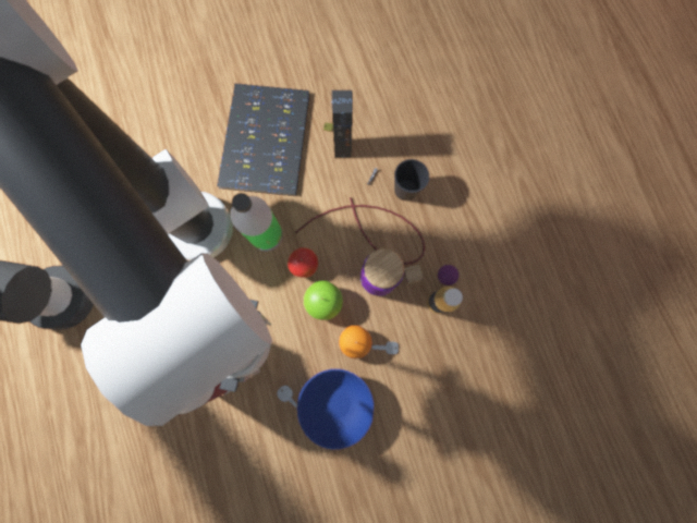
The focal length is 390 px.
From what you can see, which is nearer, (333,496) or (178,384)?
(178,384)

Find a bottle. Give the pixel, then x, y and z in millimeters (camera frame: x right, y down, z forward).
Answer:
[444, 300], at (171, 69, 686)

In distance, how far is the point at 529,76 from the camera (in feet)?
2.93

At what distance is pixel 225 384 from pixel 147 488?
1.365 feet

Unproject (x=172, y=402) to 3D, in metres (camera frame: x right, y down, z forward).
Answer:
(-0.148, 0.119, 0.325)

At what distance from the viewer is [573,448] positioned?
74.3 cm

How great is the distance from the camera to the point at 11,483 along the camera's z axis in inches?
28.38

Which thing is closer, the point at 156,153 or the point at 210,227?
the point at 210,227

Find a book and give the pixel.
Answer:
(264, 140)

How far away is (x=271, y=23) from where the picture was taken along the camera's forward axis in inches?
35.92

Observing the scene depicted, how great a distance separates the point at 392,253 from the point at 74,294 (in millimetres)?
620

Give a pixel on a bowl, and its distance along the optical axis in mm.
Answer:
(334, 409), 748 mm

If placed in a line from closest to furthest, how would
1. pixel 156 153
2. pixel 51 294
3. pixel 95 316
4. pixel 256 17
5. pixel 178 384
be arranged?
1. pixel 178 384
2. pixel 51 294
3. pixel 95 316
4. pixel 156 153
5. pixel 256 17

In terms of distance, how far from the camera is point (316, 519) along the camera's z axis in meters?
0.71

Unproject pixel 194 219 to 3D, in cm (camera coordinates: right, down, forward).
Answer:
(-27.6, -7.5, 69.1)

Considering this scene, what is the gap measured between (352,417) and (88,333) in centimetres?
52.8

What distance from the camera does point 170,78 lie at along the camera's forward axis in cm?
88.2

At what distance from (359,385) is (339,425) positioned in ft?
0.29

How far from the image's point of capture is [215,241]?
77.6 centimetres

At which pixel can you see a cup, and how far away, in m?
[410, 179], 0.831 m

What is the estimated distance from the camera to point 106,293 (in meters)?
0.31
